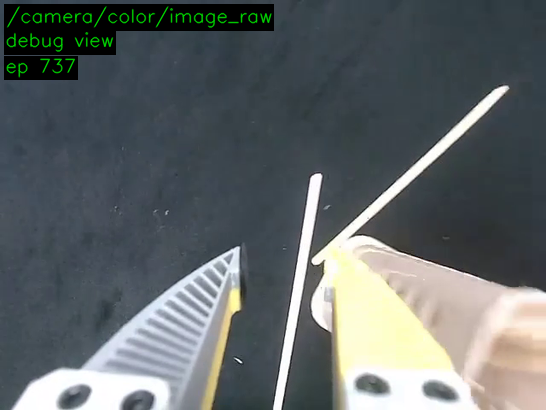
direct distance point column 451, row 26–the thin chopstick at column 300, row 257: 210 millimeters
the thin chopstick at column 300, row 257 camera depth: 281 millimeters
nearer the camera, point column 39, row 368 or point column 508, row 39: point column 39, row 368
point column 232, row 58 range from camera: 277 millimeters
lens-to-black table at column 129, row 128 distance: 268 millimeters
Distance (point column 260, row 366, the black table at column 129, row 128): 191 millimeters
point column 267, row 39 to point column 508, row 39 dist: 188 millimeters
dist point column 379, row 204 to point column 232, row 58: 150 millimeters
